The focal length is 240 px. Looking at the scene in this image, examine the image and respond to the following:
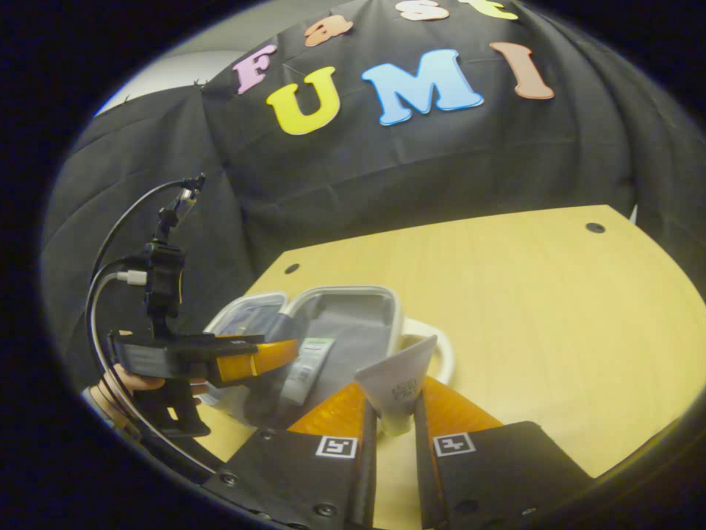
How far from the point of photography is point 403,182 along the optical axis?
72.6 cm

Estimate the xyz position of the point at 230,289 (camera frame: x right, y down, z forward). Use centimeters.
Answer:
(-59.2, 12.6, 101.2)

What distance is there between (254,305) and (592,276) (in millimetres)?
706

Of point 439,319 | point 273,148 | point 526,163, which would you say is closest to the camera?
point 439,319

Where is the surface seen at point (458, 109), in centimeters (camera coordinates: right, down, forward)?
(29.3, -55.2, 51.7)

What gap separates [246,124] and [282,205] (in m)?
0.510

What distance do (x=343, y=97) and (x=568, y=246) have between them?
33.96 inches

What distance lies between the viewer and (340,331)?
15.39 inches

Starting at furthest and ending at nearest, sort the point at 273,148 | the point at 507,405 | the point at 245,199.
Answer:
the point at 245,199, the point at 273,148, the point at 507,405

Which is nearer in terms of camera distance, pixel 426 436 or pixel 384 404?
pixel 426 436

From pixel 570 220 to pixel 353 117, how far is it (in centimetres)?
77.1

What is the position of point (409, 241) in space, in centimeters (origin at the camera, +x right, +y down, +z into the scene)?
(14.8, -7.3, 60.9)

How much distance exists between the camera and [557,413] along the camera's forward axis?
129 mm

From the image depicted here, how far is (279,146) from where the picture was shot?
828 millimetres

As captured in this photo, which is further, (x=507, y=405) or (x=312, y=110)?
(x=312, y=110)

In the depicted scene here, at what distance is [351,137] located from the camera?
70.9 centimetres

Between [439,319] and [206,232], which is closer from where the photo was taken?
[439,319]

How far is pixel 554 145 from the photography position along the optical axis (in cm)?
42.7

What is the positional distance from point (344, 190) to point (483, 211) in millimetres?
495

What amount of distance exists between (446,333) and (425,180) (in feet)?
1.901

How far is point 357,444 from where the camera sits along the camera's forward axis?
0.205ft

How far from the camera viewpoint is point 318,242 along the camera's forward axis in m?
0.990

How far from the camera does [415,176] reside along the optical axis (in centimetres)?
69.7
